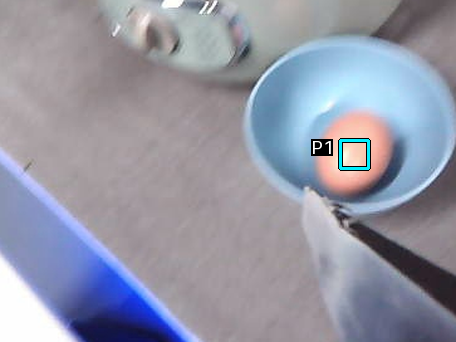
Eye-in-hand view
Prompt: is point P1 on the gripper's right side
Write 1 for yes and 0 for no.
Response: 1

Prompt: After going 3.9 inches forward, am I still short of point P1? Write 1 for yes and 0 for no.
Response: 1

